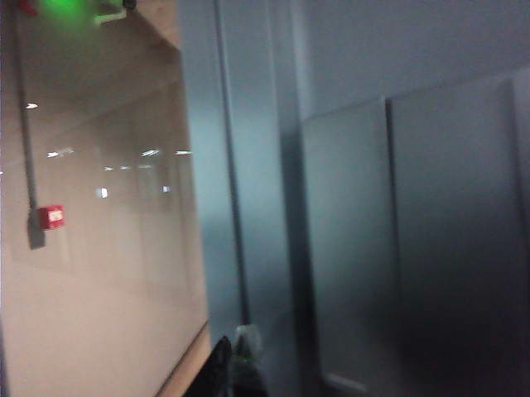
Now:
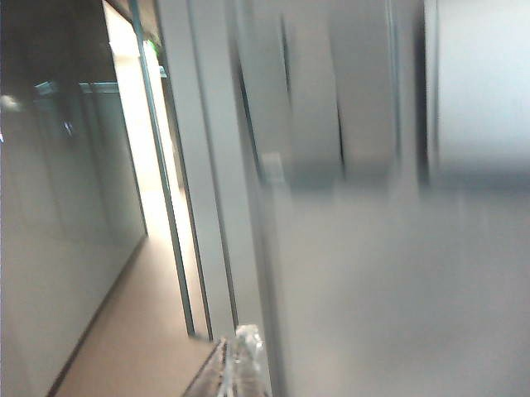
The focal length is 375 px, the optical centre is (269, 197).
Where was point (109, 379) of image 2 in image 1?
out of view
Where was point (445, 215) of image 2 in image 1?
out of view
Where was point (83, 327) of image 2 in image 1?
[153, 390]
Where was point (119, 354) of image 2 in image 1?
out of view
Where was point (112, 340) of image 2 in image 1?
out of view
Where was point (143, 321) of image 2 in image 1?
hidden
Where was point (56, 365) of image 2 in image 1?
out of view
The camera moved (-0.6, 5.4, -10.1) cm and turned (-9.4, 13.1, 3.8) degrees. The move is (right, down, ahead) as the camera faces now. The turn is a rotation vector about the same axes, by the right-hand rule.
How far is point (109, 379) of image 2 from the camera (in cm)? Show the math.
Same point in image 1: out of view, so can't triangulate
Depth ≈ 200.4 cm
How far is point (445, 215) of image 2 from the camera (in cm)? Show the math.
Same point in image 1: out of view, so can't triangulate
Depth ≈ 19.9 cm
